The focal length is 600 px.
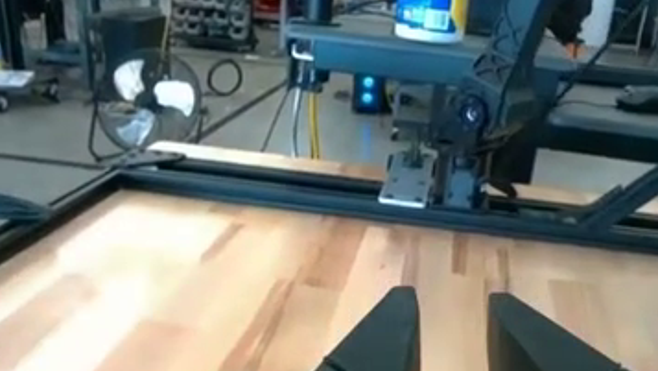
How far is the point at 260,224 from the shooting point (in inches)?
23.93

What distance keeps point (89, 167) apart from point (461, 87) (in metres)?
2.83

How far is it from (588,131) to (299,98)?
1.707 ft

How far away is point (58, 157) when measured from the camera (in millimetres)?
3185

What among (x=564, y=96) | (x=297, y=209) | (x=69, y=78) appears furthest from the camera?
(x=69, y=78)

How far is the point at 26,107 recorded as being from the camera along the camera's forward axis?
3.99 metres

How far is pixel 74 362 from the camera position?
395 mm

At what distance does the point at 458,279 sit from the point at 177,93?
9.420 feet

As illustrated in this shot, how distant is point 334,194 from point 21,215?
11.44 inches

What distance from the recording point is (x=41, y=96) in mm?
4273

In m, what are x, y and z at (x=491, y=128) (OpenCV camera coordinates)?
(0.155, -0.054, 0.558)

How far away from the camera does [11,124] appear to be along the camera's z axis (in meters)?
3.69

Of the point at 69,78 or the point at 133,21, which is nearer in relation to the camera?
the point at 133,21

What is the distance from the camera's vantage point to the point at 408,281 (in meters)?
0.51

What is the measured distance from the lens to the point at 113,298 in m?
0.47

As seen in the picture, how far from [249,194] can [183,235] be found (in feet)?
0.33

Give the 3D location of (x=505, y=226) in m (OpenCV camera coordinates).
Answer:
(0.184, 0.042, 0.602)

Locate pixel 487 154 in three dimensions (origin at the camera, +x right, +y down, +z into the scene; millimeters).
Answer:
(165, -32, 608)

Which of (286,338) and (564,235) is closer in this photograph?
(286,338)

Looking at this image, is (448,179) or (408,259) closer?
(408,259)

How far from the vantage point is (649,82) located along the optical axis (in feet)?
3.57

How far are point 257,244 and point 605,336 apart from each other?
12.30 inches

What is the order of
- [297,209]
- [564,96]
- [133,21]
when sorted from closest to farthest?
[297,209] → [564,96] → [133,21]
